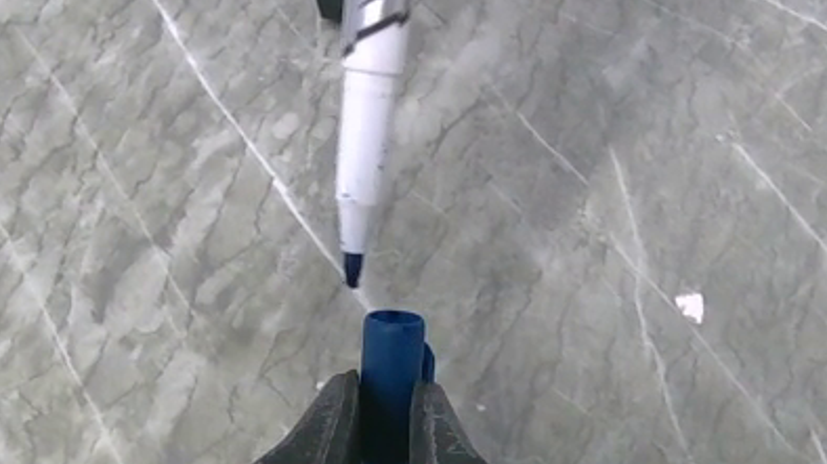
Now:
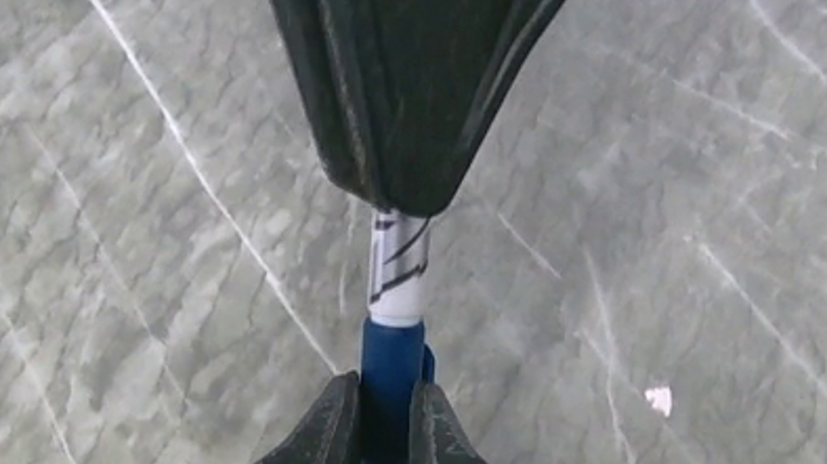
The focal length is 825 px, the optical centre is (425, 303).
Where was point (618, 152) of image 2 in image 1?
[646, 47]
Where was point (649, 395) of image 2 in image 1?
[680, 302]
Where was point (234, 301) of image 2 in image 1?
[239, 208]
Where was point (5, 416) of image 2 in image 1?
[4, 330]
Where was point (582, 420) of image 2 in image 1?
[608, 328]
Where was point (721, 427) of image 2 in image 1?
[756, 334]
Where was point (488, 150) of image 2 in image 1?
[506, 47]
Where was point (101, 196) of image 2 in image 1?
[98, 101]
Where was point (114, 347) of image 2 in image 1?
[115, 257]
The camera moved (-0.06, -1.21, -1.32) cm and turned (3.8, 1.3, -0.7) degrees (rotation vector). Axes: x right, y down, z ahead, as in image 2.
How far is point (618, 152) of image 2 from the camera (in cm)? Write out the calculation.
In image 1: (646, 47)
Lens distortion: small
Corrected for the turn = (646, 47) rotated by (-3.8, -1.3, 0.7) degrees = (625, 110)
Shift in y = 110 − 152 = -42 px
Pixels from centre = 110 − 303 = -193 px
Depth = (focal length × move down − pixels from centre × move ahead) ÷ shift = (825 × (-1.21) − (-193) × (-1.32)) ÷ (-42) = (-998.25 − 254.76) ÷ (-42) = -1253.01 ÷ (-42) = 29.8 cm
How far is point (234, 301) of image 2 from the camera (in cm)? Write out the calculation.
In image 1: (239, 208)
Lens distortion: small
Corrected for the turn = (239, 208) rotated by (-3.8, -1.3, 0.7) degrees = (221, 260)
Shift in y = 260 − 301 = -41 px
Pixels from centre = 260 − 303 = -43 px
Depth = (focal length × move down − pixels from centre × move ahead) ÷ shift = (825 × (-1.21) − (-43) × (-1.32)) ÷ (-41) = (-998.25 − 56.76) ÷ (-41) = -1055.01 ÷ (-41) = 25.7 cm
